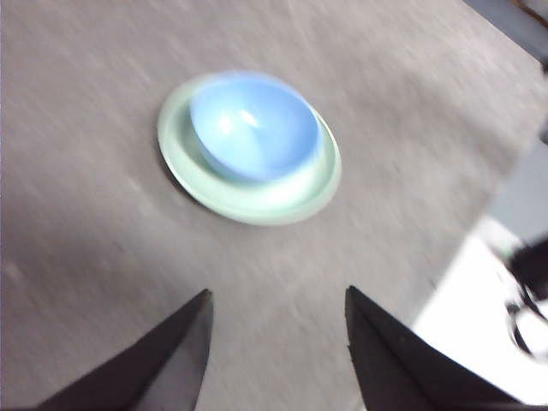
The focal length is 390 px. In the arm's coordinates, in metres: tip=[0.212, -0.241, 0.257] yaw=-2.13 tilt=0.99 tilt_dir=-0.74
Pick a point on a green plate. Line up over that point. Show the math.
Green plate: pixel (288, 200)
Going straight down, the gripper lands at: (206, 406)
Gap right in the image: about 0.066 m
Gap up in the image: about 0.202 m
Image right, in the arm's axes = (cos(yaw), sin(yaw)) = (cos(-2.13), sin(-2.13)) = (-0.531, -0.848)
Image up, in the arm's axes = (-sin(yaw), cos(yaw)) = (0.848, -0.531)
Move = gap right * image right + gap up * image up = 0.066 * (-0.531, -0.848) + 0.202 * (0.848, -0.531) = (0.136, -0.163) m
Target = tip + move = (0.212, -0.241) + (0.136, -0.163) = (0.348, -0.404) m
Length of the move = sqrt(0.136^2 + (-0.163)^2) = 0.212 m
Lined up already (within 0.02 m)? 0.212 >= 0.02, so no
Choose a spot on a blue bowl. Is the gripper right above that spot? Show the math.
Blue bowl: pixel (258, 128)
Going straight down, the gripper lands at: (206, 406)
Gap right in the image: about 0.026 m
Gap up in the image: about 0.286 m
Image right, in the arm's axes = (cos(yaw), sin(yaw)) = (cos(-2.13), sin(-2.13)) = (-0.531, -0.848)
Image up, in the arm's axes = (-sin(yaw), cos(yaw)) = (0.848, -0.531)
Move = gap right * image right + gap up * image up = 0.026 * (-0.531, -0.848) + 0.286 * (0.848, -0.531) = (0.229, -0.174) m
Target = tip + move = (0.212, -0.241) + (0.229, -0.174) = (0.441, -0.415) m
Length of the move = sqrt(0.229^2 + (-0.174)^2) = 0.288 m
Lined up (within 0.02 m)? 0.288 >= 0.02, so no
